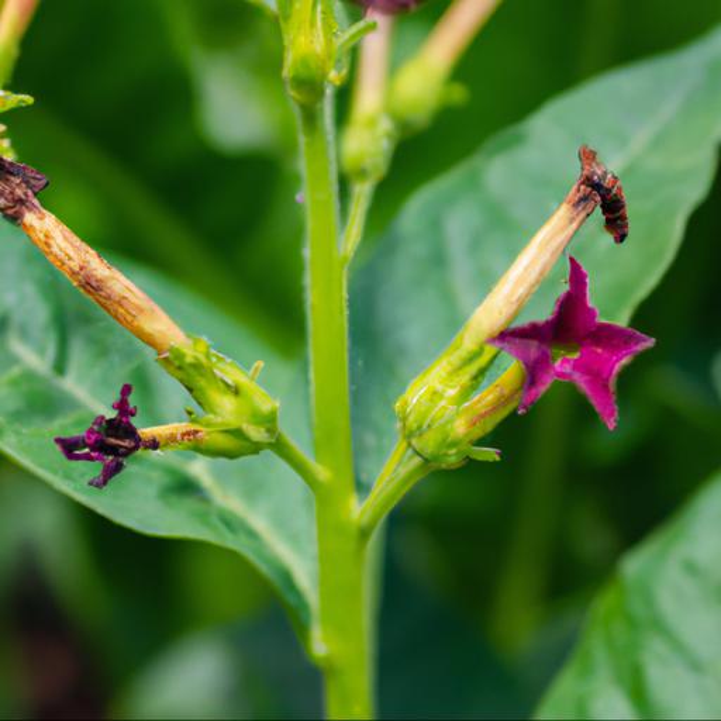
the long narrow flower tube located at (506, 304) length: 4.4 centimeters
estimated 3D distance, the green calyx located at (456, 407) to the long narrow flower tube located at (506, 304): 1.5 centimeters
